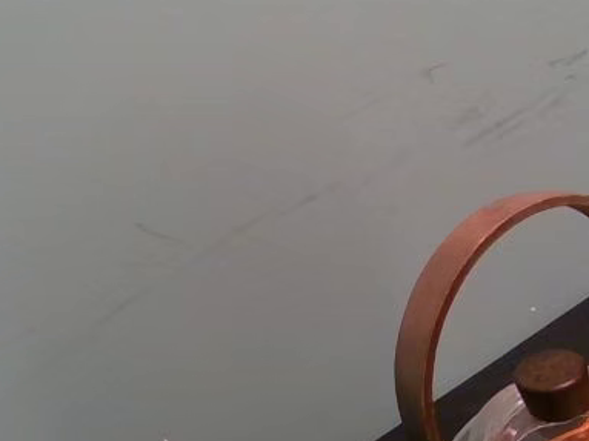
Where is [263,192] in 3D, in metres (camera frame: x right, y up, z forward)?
(-0.020, 0.019, 0.412)

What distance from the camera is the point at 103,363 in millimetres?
420

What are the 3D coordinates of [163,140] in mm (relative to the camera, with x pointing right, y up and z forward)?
(-83, 51, 394)

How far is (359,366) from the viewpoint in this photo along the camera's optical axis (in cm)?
45.3

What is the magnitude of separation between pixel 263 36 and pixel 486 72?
0.16 m

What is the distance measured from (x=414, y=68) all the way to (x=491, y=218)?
0.809 feet

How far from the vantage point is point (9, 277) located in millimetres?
397

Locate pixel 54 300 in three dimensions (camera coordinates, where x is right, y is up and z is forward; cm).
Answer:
(-15.4, -5.1, 40.5)

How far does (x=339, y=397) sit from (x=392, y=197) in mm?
154

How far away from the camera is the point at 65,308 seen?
1.337 ft

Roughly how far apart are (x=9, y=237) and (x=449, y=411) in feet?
1.05

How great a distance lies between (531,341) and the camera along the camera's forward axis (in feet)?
1.52

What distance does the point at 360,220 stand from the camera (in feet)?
1.40

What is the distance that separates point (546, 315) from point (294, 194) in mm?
227

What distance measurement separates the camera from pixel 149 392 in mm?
430

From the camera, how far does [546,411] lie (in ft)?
0.67

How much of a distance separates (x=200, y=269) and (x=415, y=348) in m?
0.25

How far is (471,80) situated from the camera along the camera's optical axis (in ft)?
1.38
